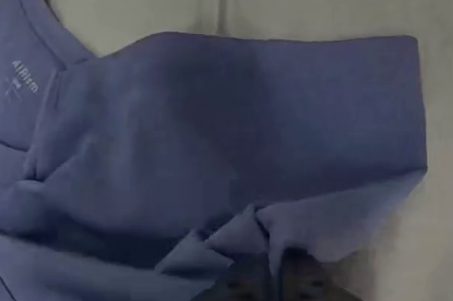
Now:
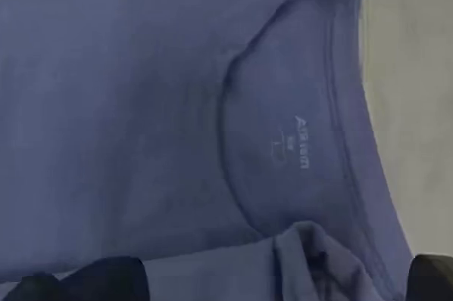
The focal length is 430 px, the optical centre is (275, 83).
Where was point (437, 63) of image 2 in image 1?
out of view
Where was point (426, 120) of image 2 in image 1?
out of view
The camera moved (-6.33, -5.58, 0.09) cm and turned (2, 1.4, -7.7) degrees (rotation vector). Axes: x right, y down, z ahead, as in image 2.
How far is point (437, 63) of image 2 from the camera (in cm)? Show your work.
Match in image 1: out of view, so can't triangulate
Estimated depth: about 21.0 cm
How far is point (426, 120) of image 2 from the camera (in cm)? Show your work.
Match in image 1: out of view, so can't triangulate
Estimated depth: about 19.8 cm
